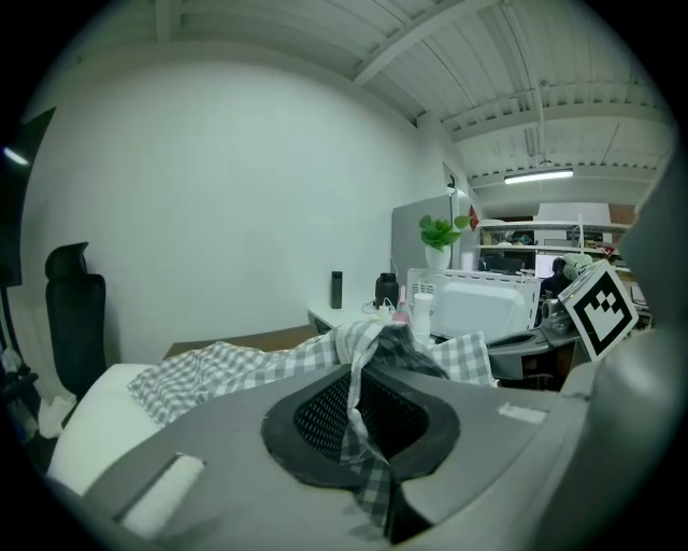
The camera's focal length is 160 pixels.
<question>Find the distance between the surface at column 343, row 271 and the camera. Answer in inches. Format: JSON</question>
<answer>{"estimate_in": 41.6}</answer>
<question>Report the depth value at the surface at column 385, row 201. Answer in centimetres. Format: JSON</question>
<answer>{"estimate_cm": 119.6}</answer>
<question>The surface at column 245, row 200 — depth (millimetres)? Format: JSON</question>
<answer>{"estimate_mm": 685}</answer>
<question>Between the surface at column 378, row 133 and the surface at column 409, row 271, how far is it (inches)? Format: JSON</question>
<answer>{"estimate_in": 51.1}</answer>
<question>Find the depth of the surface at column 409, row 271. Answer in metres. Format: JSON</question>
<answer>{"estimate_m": 0.627}</answer>
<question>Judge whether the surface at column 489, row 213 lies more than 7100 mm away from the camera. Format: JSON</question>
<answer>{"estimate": false}</answer>
